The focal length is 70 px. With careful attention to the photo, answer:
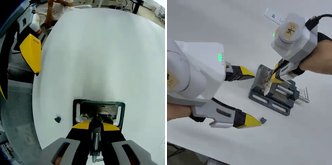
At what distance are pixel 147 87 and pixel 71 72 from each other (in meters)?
0.23

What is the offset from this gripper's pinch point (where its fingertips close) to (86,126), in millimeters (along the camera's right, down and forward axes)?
(-22, -14, -37)

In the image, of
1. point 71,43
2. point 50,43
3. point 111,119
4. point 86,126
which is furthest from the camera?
point 50,43

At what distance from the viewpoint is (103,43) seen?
20.2 cm

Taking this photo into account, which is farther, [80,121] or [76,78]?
[76,78]

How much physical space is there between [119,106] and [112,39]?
0.694 feet

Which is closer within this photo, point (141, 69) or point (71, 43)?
point (141, 69)

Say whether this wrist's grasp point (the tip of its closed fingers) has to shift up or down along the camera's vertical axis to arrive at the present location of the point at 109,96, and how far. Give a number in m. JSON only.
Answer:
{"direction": "up", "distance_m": 0.034}

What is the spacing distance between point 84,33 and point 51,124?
33.6 cm

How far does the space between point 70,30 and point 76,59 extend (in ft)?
0.51

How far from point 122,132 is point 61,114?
189 millimetres

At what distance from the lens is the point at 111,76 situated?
18.2 cm

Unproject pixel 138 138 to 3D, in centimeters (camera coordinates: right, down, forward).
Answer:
(17.0, 18.1, 12.9)

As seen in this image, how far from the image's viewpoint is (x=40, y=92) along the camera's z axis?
22.6 centimetres

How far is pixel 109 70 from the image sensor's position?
0.610 feet

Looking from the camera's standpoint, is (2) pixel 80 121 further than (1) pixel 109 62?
No

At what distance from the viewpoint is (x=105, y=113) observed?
130 millimetres

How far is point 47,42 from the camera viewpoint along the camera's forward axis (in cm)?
26.2

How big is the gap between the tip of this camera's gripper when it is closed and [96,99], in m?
0.07

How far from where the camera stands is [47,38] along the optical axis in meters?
0.27

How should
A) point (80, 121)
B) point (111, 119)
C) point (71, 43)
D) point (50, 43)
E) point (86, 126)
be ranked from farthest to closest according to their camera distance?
point (50, 43) → point (71, 43) → point (80, 121) → point (111, 119) → point (86, 126)

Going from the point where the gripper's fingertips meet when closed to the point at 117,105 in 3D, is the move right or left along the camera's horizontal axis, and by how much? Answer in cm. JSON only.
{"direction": "right", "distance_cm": 4.5}

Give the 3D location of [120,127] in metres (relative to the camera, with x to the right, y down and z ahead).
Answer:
(0.096, 0.120, 0.149)

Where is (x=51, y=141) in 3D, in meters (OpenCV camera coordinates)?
(-0.135, 0.219, 0.192)

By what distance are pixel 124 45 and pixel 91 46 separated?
0.362 ft

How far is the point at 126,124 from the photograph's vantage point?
0.497ft

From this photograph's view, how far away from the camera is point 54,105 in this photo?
20.6cm
